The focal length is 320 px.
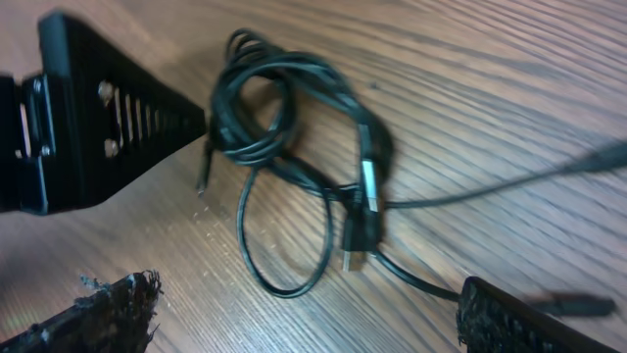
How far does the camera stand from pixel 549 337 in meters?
0.061

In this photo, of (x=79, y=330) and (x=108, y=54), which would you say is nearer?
(x=79, y=330)

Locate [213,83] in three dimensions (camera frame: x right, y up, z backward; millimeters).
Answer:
(-81, 75, -264)

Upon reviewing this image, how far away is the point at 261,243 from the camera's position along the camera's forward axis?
0.738ft

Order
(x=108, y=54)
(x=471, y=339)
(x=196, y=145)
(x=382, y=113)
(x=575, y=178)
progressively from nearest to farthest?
1. (x=471, y=339)
2. (x=108, y=54)
3. (x=575, y=178)
4. (x=382, y=113)
5. (x=196, y=145)

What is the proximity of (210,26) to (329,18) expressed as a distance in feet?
0.364

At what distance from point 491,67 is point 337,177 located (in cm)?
11.3

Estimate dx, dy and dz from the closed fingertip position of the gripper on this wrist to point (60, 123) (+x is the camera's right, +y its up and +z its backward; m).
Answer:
(-0.084, 0.052, -0.011)

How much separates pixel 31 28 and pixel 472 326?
1.758 ft

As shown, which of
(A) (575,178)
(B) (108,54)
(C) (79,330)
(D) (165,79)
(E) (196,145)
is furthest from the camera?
(D) (165,79)

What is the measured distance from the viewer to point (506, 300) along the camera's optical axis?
7.6cm

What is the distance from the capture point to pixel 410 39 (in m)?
0.207

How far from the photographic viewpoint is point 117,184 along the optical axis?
124mm

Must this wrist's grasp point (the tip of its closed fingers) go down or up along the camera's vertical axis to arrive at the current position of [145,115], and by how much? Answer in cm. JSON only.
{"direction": "up", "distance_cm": 6.2}

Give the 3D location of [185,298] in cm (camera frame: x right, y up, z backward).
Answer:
(-9.6, -9.5, -24.2)

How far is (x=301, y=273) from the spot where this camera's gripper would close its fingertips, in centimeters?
12.0

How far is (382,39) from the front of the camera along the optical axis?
0.703 ft

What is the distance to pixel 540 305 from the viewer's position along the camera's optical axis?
0.527ft

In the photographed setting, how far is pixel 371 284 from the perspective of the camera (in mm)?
193

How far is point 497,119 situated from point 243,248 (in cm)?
18.3

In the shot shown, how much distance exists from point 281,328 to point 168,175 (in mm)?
154

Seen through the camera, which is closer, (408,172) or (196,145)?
(408,172)

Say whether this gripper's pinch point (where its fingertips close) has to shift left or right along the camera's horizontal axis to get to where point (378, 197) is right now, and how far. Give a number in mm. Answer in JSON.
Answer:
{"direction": "right", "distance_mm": 39}

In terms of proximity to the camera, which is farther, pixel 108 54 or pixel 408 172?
pixel 408 172

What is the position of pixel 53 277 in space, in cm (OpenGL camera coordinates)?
(-24.7, -9.8, -30.2)

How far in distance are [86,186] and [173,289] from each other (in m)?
0.163

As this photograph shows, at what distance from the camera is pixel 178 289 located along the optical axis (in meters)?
0.245
